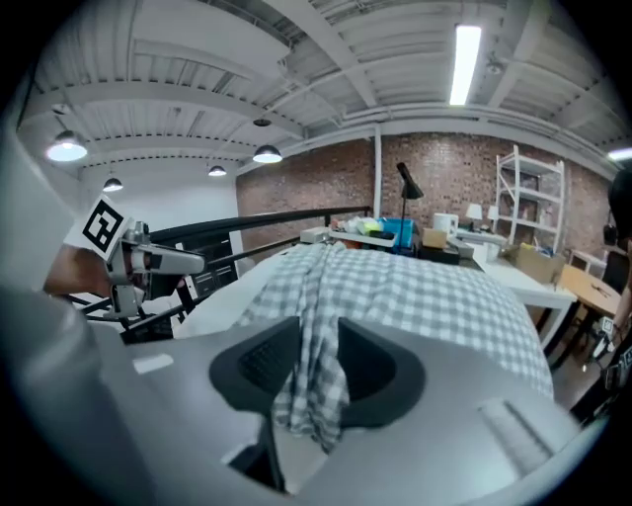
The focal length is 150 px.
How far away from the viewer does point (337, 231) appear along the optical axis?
3.052 ft

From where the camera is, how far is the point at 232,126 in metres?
2.674

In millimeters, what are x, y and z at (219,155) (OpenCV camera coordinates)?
(-3597, -3319, 4375)

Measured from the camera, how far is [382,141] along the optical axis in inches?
92.81

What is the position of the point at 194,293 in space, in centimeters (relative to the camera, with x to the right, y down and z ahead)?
(-502.7, 190.1, 487.2)

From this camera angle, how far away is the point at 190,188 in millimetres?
4141

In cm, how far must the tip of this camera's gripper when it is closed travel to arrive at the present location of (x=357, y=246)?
81.6

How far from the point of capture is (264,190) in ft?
15.300

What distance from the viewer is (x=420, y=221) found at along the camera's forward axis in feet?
7.681

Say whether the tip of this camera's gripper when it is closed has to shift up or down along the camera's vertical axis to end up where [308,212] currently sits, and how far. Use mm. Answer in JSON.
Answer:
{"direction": "up", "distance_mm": 354}

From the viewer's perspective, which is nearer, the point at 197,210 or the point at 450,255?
the point at 450,255

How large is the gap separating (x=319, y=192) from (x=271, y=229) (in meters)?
2.291

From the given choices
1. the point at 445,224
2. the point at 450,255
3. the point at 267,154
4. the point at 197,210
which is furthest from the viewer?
the point at 197,210

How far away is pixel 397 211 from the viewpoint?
2550 millimetres

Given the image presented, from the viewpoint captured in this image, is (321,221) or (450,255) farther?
(321,221)

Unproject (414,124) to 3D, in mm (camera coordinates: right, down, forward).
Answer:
(1708, -2169, 1914)

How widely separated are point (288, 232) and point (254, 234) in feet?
6.757

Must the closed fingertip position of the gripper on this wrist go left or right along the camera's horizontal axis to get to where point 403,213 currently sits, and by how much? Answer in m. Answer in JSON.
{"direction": "right", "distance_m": 0.465}

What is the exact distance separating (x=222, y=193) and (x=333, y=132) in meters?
4.953

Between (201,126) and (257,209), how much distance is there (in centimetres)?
317.7

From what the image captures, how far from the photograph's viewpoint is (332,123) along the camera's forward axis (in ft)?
9.321

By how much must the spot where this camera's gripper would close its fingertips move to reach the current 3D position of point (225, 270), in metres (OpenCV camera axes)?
(-4.121, 1.024, 5.893)

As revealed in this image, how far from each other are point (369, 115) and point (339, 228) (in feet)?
8.296

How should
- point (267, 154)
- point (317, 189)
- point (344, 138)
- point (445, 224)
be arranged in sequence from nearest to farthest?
point (445, 224), point (267, 154), point (344, 138), point (317, 189)

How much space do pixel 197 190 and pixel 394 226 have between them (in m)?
6.315

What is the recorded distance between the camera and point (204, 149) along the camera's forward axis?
3042 mm

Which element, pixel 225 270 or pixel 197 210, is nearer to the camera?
pixel 197 210
